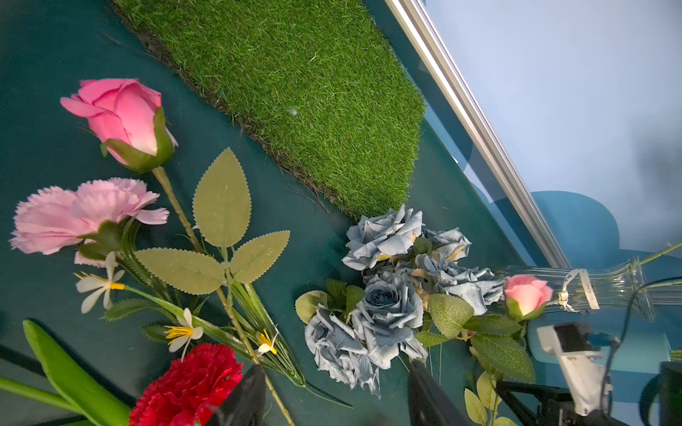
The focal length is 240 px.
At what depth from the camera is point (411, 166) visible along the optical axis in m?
0.389

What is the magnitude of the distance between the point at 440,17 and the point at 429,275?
38.0 centimetres

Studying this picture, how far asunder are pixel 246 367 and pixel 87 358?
0.106 metres

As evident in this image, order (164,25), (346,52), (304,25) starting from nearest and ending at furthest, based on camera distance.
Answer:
(164,25) < (304,25) < (346,52)

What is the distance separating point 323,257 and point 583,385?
1.038 feet

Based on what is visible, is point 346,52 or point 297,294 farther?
point 346,52

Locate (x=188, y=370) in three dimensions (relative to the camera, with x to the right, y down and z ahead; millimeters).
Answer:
(-101, 90, 162)

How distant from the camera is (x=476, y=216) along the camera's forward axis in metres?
0.524

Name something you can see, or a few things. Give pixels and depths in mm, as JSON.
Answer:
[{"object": "pink carnation", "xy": [73, 213], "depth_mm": 132}]

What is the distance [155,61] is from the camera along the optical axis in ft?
0.684

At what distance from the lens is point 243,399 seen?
0.067 meters

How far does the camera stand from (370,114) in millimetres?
352

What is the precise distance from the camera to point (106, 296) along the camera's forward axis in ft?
0.520

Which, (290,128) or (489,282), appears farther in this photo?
(290,128)

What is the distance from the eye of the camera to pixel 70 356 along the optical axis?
0.153m

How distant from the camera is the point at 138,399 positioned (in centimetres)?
17.1

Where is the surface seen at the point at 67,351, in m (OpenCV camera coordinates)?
(-0.176, 0.074, 0.155)

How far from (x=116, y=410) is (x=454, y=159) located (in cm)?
58.4
